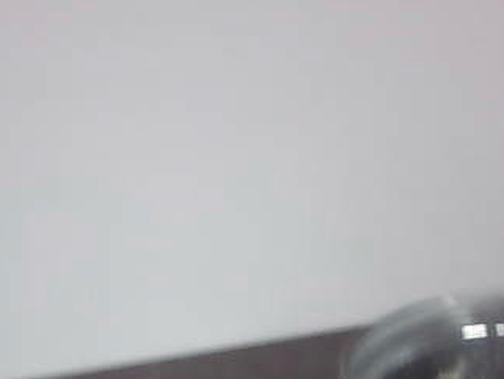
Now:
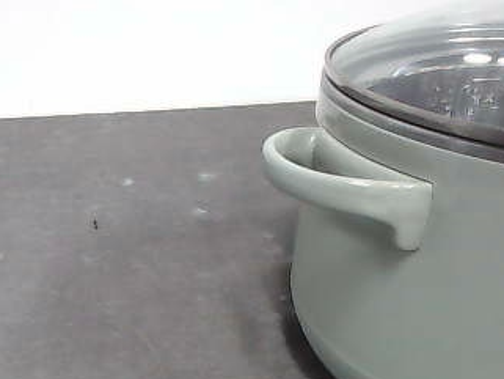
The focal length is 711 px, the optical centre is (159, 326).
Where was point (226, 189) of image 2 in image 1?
out of view
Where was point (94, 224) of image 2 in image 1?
out of view
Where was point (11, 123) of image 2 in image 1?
out of view
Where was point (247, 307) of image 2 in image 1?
out of view
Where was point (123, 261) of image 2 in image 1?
out of view
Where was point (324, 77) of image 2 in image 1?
out of view
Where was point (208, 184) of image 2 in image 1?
out of view
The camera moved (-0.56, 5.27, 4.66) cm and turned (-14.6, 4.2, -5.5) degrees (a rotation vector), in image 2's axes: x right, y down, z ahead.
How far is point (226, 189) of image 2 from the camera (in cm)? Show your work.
In image 1: out of view, so can't triangulate
Depth: about 56.3 cm
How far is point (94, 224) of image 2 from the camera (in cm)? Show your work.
In image 1: out of view, so can't triangulate
Depth: about 51.8 cm
